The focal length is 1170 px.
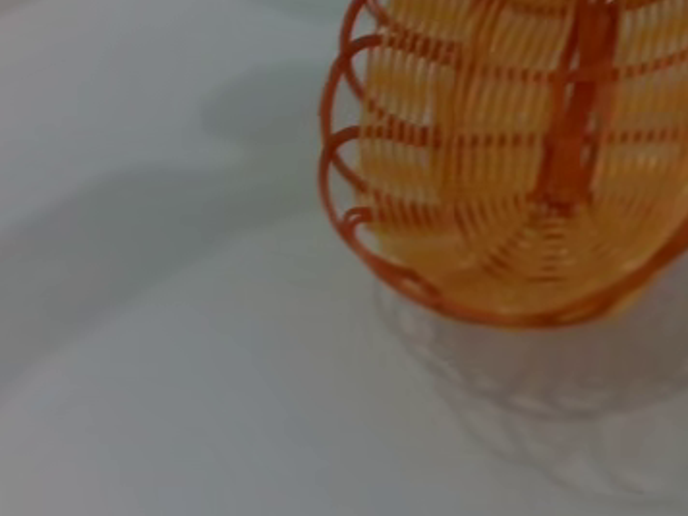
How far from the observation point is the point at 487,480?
302 mm

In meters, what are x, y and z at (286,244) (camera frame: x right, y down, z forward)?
(-0.019, -0.005, 0.389)

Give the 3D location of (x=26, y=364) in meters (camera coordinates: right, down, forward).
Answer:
(-0.097, 0.032, 0.358)

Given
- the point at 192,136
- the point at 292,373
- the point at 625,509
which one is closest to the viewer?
the point at 625,509

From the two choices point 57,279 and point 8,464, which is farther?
point 57,279

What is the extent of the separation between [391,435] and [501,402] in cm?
3.2

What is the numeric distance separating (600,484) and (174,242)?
169mm

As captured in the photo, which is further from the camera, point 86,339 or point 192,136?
point 192,136

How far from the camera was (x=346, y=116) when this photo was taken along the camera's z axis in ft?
1.454

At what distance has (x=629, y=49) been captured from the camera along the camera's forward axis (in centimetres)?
37.4

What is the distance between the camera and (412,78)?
0.378 metres

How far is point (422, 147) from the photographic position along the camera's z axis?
0.372 meters

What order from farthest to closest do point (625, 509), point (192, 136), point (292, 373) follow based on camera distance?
point (192, 136)
point (292, 373)
point (625, 509)

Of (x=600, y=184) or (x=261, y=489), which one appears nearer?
(x=261, y=489)

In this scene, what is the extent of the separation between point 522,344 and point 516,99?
87 mm

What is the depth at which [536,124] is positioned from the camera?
378mm

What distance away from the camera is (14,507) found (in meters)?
0.314

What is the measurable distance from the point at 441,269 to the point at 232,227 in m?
0.092

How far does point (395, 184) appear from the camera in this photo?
361 mm

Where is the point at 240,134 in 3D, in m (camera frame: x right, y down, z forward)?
(-0.040, -0.047, 0.446)

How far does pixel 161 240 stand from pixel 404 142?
9.2 centimetres

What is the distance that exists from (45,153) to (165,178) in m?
0.056

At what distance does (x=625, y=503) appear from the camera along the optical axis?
0.956 feet
